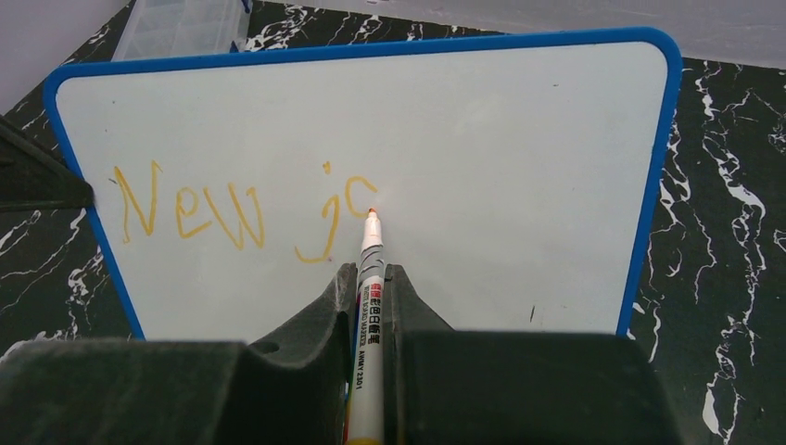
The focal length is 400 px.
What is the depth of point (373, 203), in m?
0.203
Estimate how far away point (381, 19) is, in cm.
50.7
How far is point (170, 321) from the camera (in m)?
0.239
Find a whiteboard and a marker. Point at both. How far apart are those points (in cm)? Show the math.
Whiteboard: at (487, 134), depth ≈ 18.6 cm
Marker: at (364, 425), depth ≈ 8.0 cm
Gap in the image plane ≈ 9.6 cm
Depth gap = 18.6 − 8.0 = 10.6 cm
Total distance = √(gap in the image plane² + depth gap²) = √(9.6² + 10.6²) = 14.3 cm
